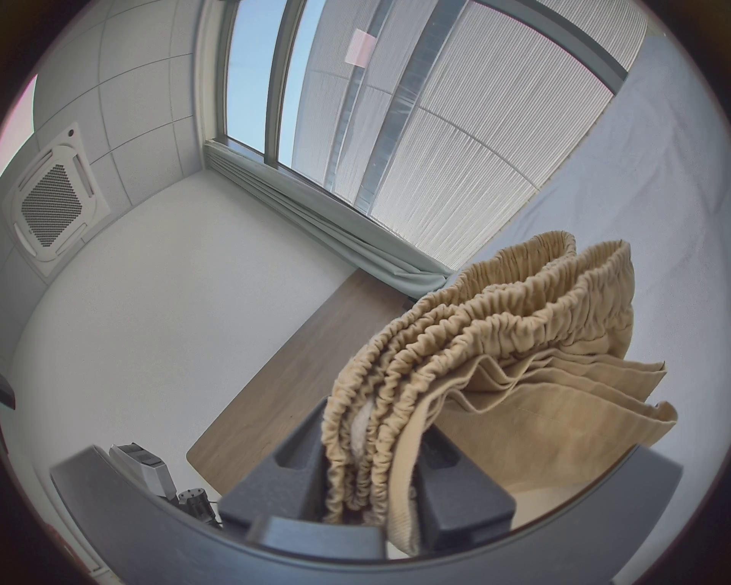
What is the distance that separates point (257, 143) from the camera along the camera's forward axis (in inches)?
52.47

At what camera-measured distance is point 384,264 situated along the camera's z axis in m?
1.169

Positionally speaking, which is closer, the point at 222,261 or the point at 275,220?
the point at 222,261

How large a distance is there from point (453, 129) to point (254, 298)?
135.4 cm

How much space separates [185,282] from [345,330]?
1.052 m

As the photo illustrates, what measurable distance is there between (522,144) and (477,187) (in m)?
0.294

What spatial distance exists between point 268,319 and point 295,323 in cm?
15.2

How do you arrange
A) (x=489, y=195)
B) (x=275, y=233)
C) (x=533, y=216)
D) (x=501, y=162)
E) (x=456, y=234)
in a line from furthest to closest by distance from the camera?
1. (x=275, y=233)
2. (x=456, y=234)
3. (x=489, y=195)
4. (x=501, y=162)
5. (x=533, y=216)

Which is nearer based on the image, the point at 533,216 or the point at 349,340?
the point at 533,216

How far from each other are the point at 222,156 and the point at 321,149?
106.8 cm

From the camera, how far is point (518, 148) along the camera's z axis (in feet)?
1.929

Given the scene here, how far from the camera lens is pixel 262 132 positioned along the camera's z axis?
1233mm

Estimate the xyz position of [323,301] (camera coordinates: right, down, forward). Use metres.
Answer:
(-0.251, 0.048, 1.182)

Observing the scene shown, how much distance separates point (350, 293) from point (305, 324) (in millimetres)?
343

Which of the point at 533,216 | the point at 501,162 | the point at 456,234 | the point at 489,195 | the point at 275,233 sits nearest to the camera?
the point at 533,216

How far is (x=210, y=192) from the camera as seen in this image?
4.692 ft

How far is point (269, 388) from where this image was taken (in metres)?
0.818

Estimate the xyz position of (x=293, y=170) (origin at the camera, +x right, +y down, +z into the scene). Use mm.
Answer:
(-553, -950, 1336)

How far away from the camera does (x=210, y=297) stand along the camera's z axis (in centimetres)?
98.0

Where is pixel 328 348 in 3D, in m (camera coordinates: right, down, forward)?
(-0.189, 0.290, 1.003)

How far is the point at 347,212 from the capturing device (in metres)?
1.122

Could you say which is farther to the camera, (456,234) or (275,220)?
(275,220)

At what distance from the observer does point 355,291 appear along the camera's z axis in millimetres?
1242
